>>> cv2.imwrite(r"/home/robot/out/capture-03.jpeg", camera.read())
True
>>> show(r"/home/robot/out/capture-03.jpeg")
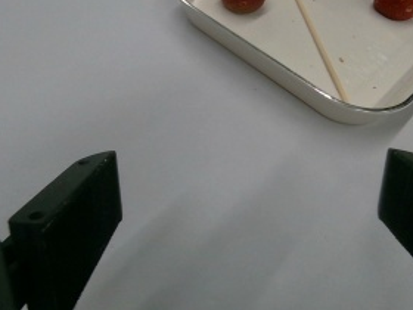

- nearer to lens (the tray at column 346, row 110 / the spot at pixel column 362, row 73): The tray at column 346, row 110.
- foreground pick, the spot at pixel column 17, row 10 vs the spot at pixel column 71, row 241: The spot at pixel column 71, row 241.
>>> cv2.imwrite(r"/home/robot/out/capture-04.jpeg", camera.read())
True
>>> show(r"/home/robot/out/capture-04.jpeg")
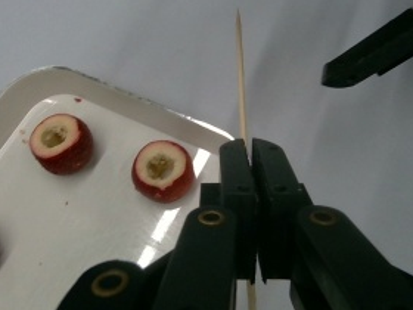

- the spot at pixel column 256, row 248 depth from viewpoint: 3.1 inches.
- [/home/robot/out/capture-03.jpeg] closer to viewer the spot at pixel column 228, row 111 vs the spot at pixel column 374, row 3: The spot at pixel column 228, row 111.
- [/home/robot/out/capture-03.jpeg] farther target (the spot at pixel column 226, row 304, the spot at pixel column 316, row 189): The spot at pixel column 316, row 189.
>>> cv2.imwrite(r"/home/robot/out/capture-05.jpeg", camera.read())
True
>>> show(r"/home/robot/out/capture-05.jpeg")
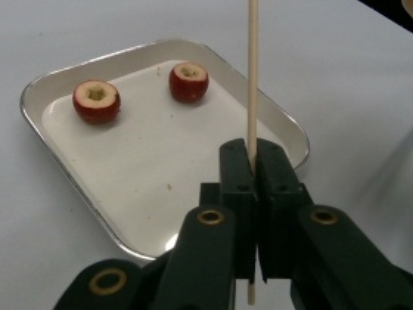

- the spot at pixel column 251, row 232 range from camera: 3.1 inches.
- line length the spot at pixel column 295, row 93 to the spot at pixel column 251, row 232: 9.1 inches.
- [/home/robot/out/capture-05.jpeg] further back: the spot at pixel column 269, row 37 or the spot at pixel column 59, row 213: The spot at pixel column 269, row 37.
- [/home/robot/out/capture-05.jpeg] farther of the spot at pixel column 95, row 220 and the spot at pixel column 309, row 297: The spot at pixel column 95, row 220.
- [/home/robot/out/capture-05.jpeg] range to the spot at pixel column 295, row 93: 11.2 inches.
